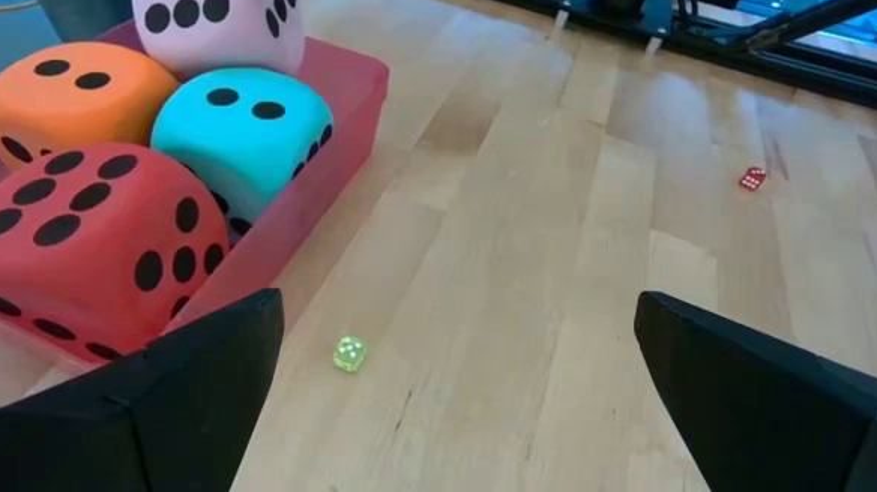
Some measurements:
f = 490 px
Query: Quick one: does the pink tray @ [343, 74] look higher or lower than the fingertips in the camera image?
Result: Higher.
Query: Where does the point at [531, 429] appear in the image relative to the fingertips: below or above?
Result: Below.
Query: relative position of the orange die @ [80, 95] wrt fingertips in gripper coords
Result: Left 18 cm, then up 3 cm, then forward 16 cm.
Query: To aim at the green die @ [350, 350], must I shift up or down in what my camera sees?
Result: Down.
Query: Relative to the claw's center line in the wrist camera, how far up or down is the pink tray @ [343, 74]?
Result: Up 4 cm.
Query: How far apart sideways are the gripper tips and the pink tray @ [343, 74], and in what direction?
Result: Left 6 cm.
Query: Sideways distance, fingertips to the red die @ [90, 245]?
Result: Left 13 cm.
